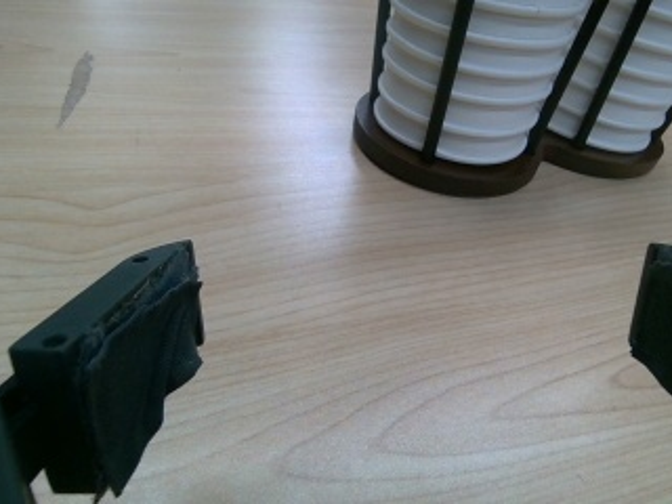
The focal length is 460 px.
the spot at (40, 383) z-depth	6.1 centimetres
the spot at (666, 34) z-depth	21.0 centimetres
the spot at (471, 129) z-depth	20.8 centimetres
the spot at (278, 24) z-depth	38.2 centimetres
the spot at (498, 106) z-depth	20.1 centimetres
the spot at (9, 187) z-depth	19.4 centimetres
